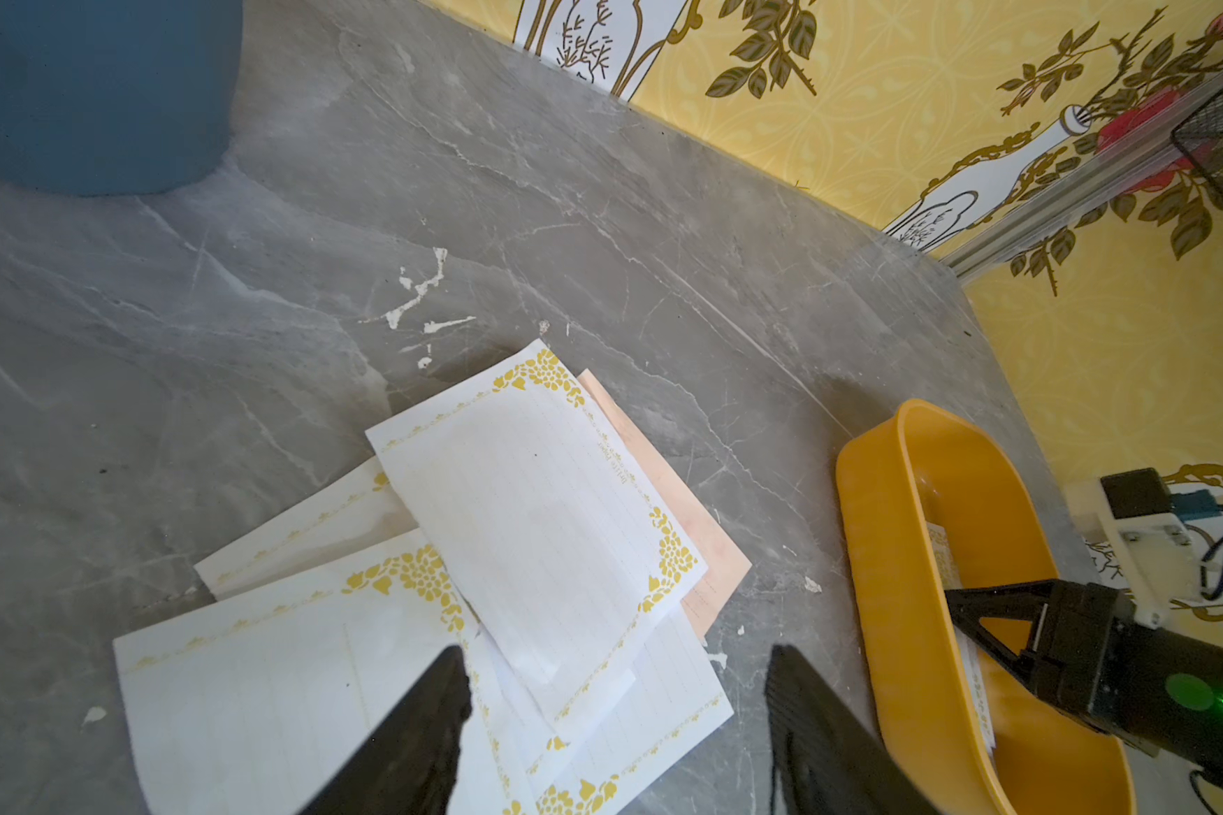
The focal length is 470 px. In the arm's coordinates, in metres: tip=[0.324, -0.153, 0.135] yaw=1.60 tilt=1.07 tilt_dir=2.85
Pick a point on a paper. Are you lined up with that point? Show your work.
Paper: pixel (574, 560)
Where the gripper would land, going straight down: (461, 680)
Error right in the picture ≈ 0.040 m
Error up in the picture ≈ 0.046 m
Picture right, in the arm's axes = (cos(yaw), sin(yaw)) = (cos(1.60), sin(1.60)) = (-0.029, 1.000)
Picture up, in the arm's axes = (-sin(yaw), cos(yaw)) = (-1.000, -0.029)
Move = error right × picture right + error up × picture up = 0.040 × (-0.029, 1.000) + 0.046 × (-1.000, -0.029) = (-0.047, 0.039) m
Target = tip + move = (0.324, -0.153) + (-0.047, 0.039) = (0.277, -0.114) m
Length of the move = √((-0.047)² + 0.039²) = 0.061 m
Lined up (within 0.02 m)? 0.061 ≥ 0.02, so no
